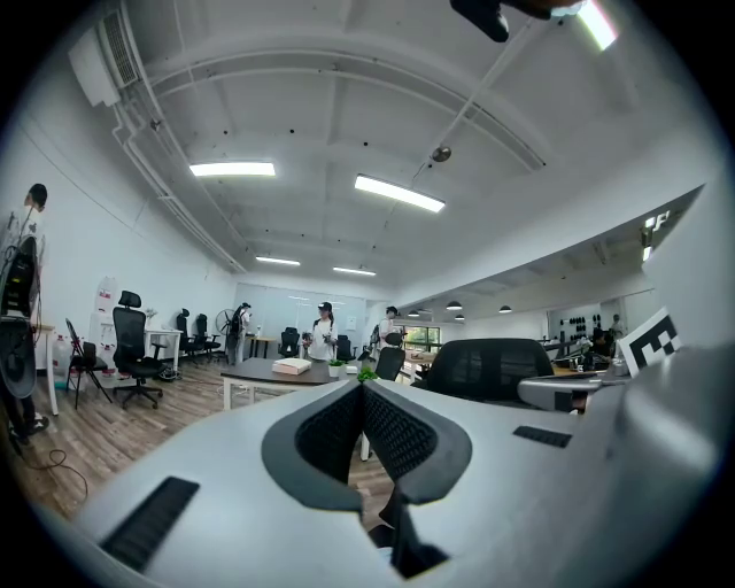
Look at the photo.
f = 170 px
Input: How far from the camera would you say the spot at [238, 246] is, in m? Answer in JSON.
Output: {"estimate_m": 4.700}
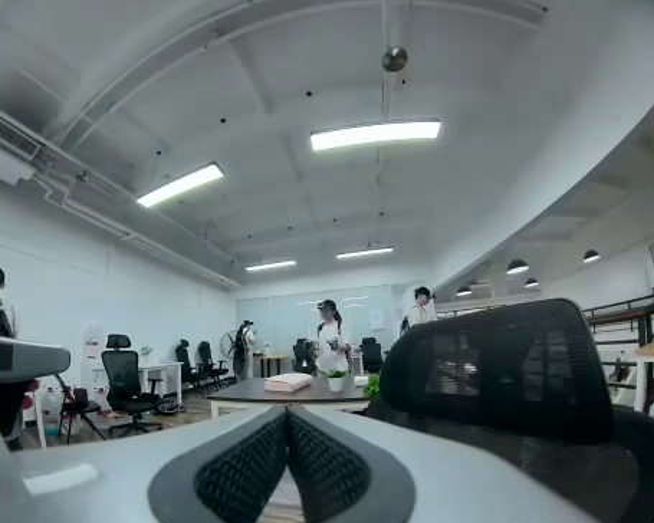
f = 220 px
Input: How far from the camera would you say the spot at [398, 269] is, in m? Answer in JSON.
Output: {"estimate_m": 5.783}
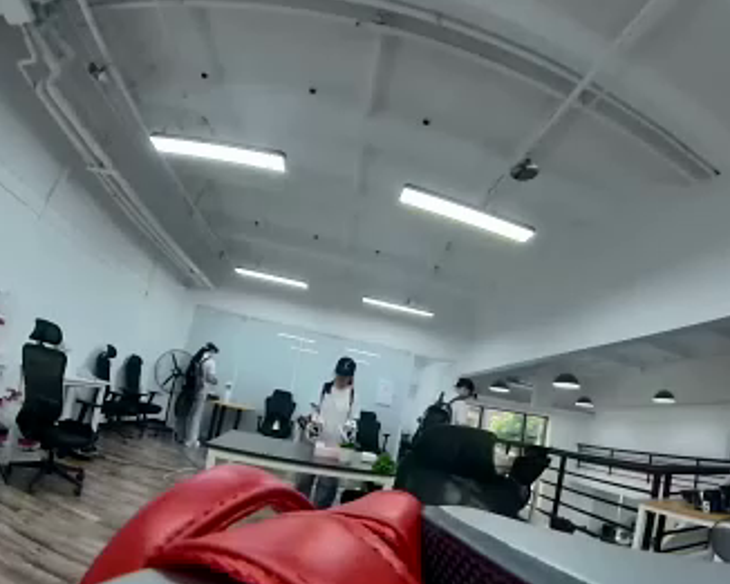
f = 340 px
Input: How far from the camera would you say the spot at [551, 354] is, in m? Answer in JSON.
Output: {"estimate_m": 3.994}
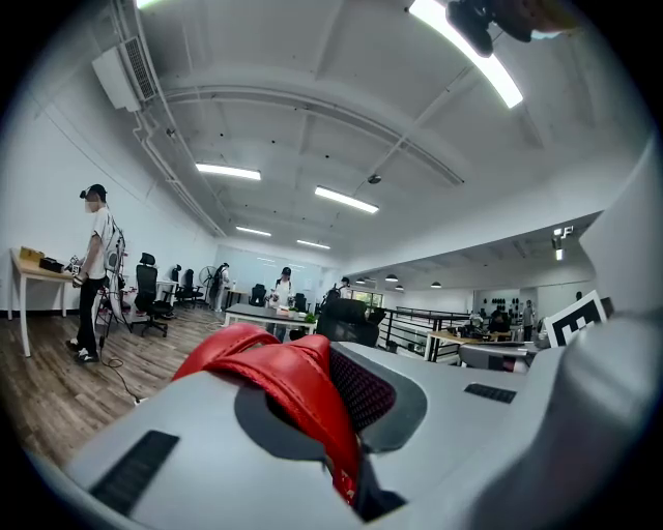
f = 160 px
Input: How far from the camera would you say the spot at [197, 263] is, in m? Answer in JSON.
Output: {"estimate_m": 4.522}
